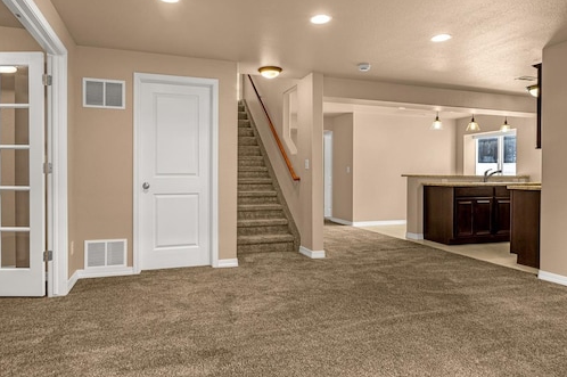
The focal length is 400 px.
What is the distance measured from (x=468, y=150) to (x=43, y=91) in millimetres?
8640

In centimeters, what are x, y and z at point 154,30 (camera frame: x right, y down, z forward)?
(-114, -140, 345)

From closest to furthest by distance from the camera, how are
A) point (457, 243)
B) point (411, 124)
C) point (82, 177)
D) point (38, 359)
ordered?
point (38, 359) < point (82, 177) < point (457, 243) < point (411, 124)

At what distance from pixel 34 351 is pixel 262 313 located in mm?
1455

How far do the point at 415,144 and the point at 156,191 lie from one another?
6512 millimetres

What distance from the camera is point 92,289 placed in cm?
356

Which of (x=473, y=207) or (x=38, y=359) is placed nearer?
(x=38, y=359)

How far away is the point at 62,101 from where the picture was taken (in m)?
3.34

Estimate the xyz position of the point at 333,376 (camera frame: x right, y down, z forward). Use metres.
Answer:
(0.25, 0.95, 2.10)

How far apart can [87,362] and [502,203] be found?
610 cm

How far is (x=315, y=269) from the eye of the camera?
443 centimetres

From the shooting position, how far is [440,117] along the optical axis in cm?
903

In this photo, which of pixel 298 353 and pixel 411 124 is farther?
pixel 411 124

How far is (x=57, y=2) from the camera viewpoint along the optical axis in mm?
2887

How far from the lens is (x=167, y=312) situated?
3006 mm

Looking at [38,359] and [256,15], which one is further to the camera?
[256,15]

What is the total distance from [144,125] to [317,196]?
7.32ft

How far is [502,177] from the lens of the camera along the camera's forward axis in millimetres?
7349

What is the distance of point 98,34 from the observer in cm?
356

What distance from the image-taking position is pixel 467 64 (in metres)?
4.66

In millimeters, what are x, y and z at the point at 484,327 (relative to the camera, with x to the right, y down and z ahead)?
(1350, 932, 2802)

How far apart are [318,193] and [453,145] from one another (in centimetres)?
568

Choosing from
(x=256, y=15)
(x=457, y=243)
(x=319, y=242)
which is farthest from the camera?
(x=457, y=243)
